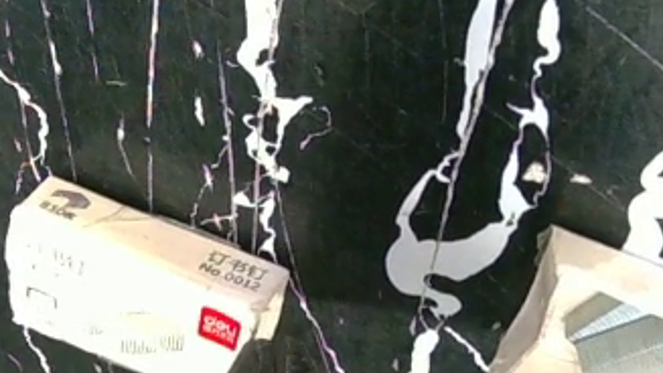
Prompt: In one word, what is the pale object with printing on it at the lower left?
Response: Box

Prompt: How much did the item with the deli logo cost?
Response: I can't tell its price from the photo.

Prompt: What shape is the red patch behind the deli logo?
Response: Roughly square

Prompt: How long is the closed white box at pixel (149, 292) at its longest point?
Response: Roughly 0.054 m.

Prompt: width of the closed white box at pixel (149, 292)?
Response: Roughly 0.033 m.

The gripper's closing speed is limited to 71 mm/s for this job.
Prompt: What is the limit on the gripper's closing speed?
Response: The closing speed limit is 71 mm/s.

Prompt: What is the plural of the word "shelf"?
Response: Shelves

